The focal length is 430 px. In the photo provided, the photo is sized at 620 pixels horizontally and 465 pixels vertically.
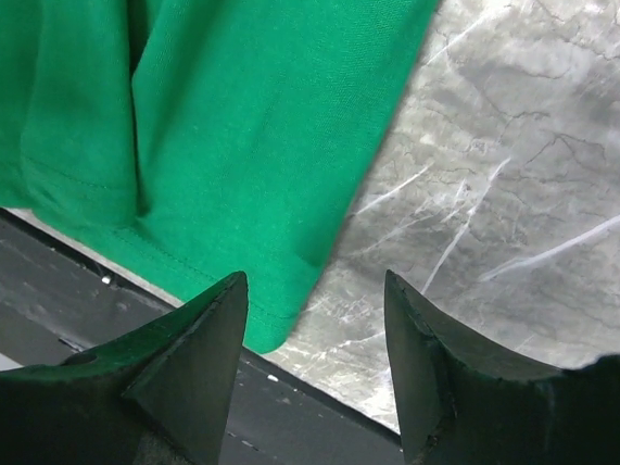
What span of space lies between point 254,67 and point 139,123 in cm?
5.0

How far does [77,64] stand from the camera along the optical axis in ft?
0.507

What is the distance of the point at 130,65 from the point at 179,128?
0.027 metres

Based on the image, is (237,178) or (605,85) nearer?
(605,85)

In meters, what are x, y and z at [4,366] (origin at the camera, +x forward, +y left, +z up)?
(0.310, 0.217, -0.095)

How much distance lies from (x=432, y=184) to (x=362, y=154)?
2.7 cm

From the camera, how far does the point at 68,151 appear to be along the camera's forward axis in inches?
6.68

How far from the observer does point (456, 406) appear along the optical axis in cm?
6.3

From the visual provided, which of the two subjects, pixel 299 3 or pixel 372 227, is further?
pixel 372 227

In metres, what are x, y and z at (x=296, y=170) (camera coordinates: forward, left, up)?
(0.161, 0.005, 0.023)

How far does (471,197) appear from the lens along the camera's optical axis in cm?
14.8

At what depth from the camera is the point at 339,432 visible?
23.2cm

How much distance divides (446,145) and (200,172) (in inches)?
3.87

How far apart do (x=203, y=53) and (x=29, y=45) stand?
0.232 ft

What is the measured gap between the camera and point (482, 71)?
0.128 meters

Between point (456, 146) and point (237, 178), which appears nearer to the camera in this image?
point (456, 146)

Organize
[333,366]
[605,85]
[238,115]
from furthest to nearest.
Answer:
[333,366] → [238,115] → [605,85]

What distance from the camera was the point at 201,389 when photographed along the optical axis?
0.099m

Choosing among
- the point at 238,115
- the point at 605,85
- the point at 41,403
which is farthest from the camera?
the point at 238,115

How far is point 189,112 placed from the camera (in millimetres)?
163

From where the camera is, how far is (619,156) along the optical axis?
0.126 metres

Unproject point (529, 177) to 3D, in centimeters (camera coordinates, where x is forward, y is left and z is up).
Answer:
(13.8, -7.3, 1.8)

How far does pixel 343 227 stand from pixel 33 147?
12.7 centimetres
